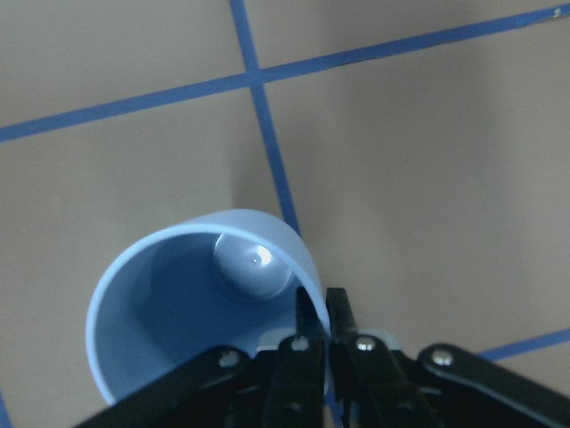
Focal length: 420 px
Input: Give the depth of the spot at (134,94) relative to the camera. Roughly is fine.
Output: 0.28m.
Input: From the viewpoint of this shot, is the spot at (152,264) under 0.09m away? Answer yes or no.
Output: No.
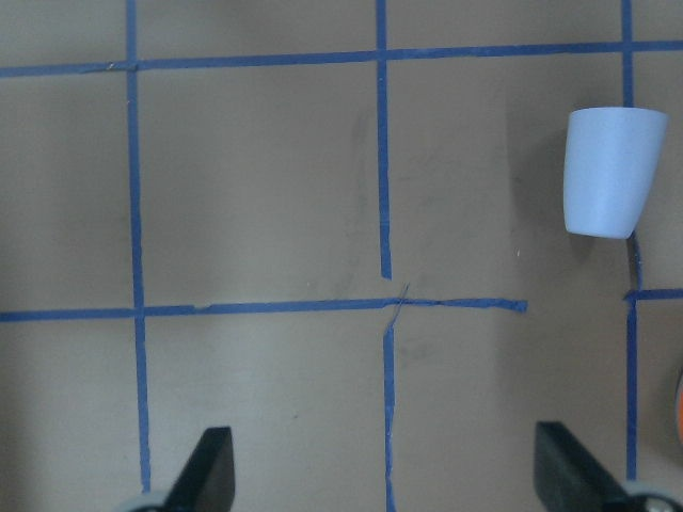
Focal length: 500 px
Input: Give the depth of the spot at (54,432) relative to the camera. Roughly is fine.
Output: 0.49m.
Input: From the viewpoint of this shot, is the spot at (469,252) under 0.2m away? Answer yes or no.
Output: No.
